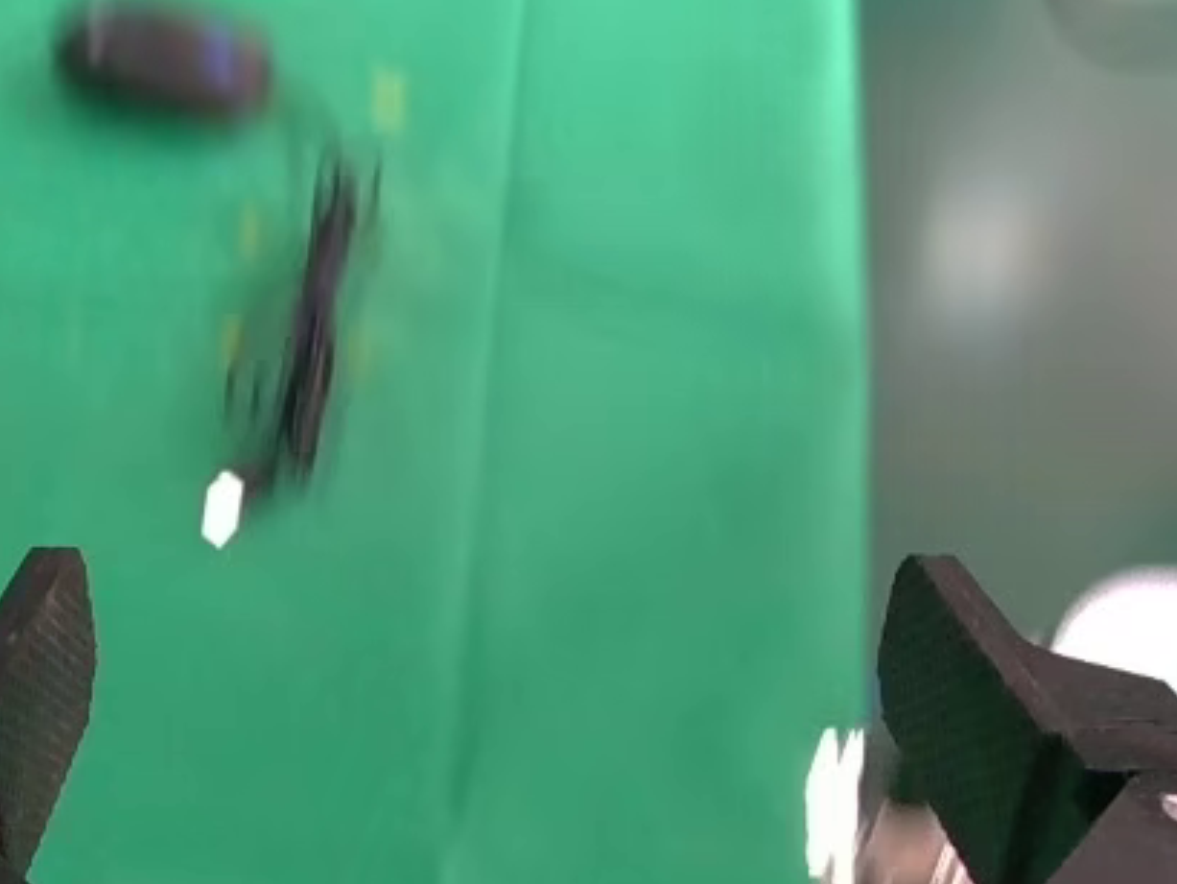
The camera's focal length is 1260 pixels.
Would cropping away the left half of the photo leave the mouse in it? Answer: no
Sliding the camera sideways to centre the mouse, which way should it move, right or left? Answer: left
